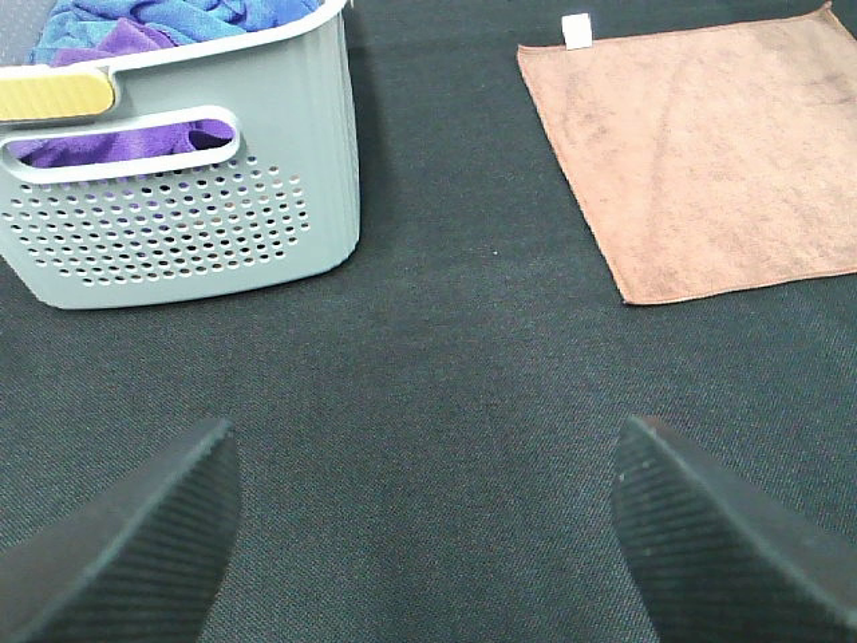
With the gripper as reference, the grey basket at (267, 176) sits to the left.
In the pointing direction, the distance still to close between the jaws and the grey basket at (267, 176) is 29.0 centimeters.
